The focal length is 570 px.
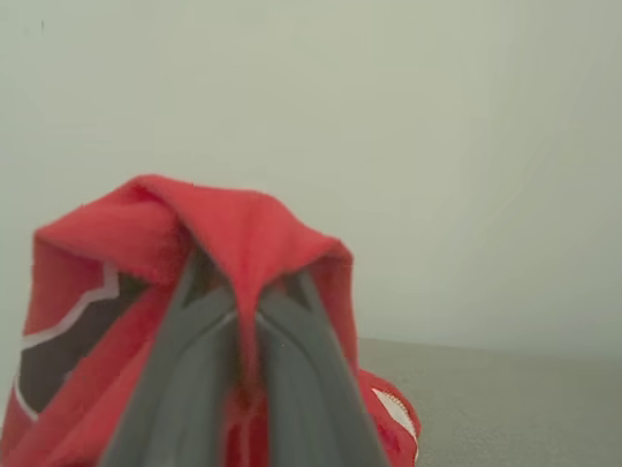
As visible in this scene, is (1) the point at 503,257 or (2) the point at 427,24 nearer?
(2) the point at 427,24

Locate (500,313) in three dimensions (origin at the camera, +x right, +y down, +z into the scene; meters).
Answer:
(0.255, 0.107, 0.786)

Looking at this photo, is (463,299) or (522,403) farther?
(463,299)

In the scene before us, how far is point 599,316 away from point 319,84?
1.667ft

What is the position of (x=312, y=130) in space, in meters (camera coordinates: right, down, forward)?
(0.002, -0.122, 0.664)

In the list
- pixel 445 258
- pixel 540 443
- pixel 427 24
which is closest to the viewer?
pixel 540 443

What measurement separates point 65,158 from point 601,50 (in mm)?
638

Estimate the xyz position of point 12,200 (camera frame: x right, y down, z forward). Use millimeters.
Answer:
(-354, -39, 638)

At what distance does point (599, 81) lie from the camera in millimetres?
680

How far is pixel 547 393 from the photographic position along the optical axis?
0.57m

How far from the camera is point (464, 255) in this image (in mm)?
749

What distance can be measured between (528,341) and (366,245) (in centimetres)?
28.0

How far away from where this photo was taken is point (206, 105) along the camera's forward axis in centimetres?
63.6

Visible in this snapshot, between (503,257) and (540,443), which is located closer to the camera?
(540,443)

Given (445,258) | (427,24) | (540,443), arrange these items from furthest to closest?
(445,258), (427,24), (540,443)

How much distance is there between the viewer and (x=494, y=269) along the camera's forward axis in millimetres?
760

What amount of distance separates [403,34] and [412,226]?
23.6 cm

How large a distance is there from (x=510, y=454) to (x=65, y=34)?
59.3cm

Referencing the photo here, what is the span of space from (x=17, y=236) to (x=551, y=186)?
0.66m

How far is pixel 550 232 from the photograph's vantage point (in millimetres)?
750

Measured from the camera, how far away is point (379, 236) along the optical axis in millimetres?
724

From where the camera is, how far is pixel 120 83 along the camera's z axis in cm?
61.3

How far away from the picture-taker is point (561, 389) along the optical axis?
587 millimetres
